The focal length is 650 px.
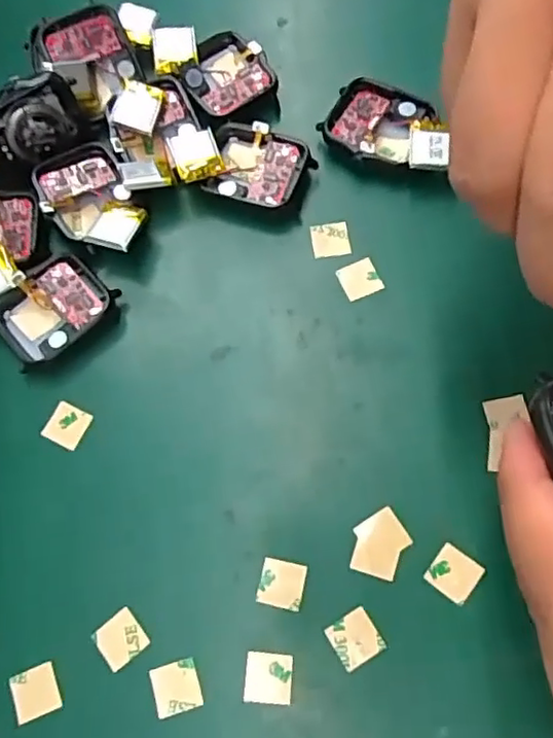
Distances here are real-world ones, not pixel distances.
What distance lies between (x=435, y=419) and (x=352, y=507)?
0.046 m

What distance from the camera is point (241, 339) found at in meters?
0.258

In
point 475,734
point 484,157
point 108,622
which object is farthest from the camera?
point 108,622

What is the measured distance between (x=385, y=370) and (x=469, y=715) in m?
0.121

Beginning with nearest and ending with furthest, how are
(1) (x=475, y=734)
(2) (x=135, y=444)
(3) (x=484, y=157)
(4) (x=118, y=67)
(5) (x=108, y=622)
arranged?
(3) (x=484, y=157), (1) (x=475, y=734), (5) (x=108, y=622), (2) (x=135, y=444), (4) (x=118, y=67)

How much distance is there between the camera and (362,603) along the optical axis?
0.218m

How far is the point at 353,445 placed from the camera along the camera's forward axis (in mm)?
239

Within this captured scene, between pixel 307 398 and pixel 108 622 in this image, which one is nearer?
pixel 108 622

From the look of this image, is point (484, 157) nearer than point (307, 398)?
Yes

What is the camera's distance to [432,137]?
0.872ft

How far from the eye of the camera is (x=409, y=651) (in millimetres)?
212

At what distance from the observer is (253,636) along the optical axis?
21.6 cm

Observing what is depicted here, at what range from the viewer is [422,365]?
0.814 ft

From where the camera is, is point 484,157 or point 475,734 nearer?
point 484,157

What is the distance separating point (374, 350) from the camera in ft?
0.826

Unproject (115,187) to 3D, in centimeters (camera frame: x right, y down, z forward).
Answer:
(-6.9, -7.7, 28.0)

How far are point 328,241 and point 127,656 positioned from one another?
175 millimetres

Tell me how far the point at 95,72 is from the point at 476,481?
0.785ft

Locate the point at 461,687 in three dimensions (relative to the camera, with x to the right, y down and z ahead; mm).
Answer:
(60, 103, 206)

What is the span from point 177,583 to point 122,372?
0.275 feet

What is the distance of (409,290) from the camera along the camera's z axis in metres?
0.259

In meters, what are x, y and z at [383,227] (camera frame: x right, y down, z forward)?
(0.045, -0.059, 0.272)

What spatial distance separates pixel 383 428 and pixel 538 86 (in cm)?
13.6
